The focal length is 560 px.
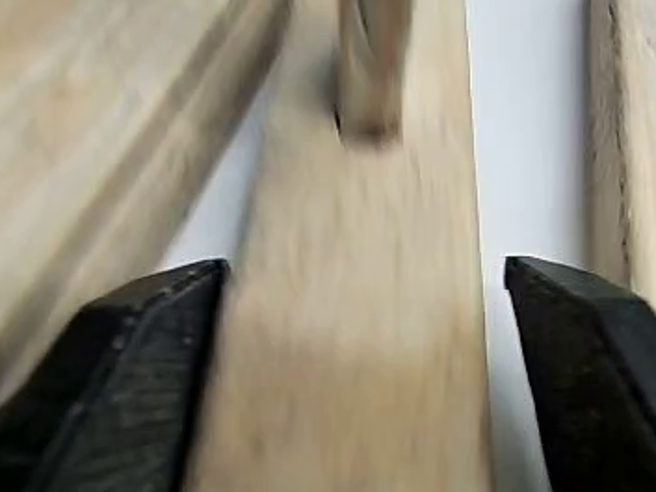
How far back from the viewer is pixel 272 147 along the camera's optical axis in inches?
4.07

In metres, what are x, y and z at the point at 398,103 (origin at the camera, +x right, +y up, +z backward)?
(0.012, 0.025, -0.097)

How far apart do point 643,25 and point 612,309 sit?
0.289ft

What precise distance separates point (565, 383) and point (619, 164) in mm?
50

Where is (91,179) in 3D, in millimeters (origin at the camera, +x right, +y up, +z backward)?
(-38, 11, -94)

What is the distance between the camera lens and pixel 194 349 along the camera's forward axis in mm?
84

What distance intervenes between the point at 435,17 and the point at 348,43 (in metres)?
0.05

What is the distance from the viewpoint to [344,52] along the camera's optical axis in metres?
0.09

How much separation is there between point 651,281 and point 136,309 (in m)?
0.08

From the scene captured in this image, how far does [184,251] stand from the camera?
0.377ft

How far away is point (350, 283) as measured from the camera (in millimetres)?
88

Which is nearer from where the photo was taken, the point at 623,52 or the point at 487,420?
the point at 487,420

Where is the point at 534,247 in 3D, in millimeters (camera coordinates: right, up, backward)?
(42, 0, -111)

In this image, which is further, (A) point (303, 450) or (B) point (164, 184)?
(B) point (164, 184)

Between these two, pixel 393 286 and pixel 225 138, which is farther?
pixel 225 138

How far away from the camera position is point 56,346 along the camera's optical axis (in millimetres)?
69

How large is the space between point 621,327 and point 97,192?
0.08m

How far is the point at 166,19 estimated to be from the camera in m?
0.12

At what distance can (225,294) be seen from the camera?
0.299ft

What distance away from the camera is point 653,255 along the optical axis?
91 millimetres

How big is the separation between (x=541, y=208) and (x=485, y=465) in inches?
2.50
